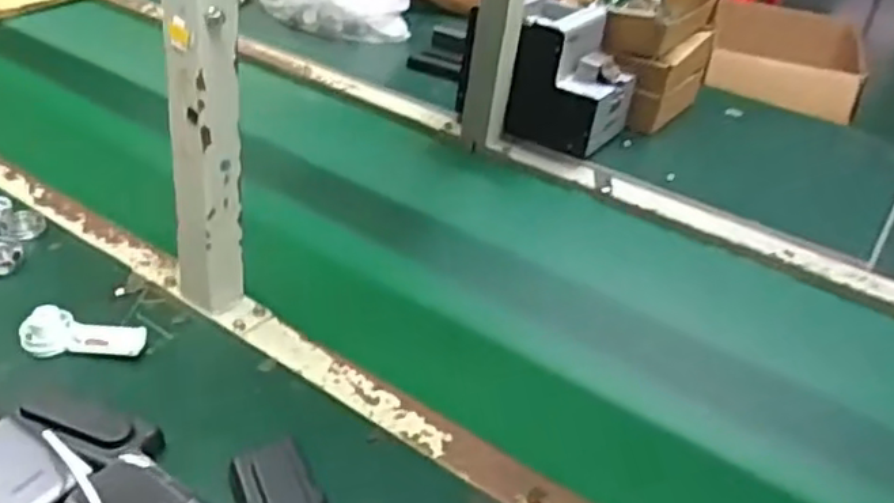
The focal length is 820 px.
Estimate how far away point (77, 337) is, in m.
0.622
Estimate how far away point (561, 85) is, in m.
0.947
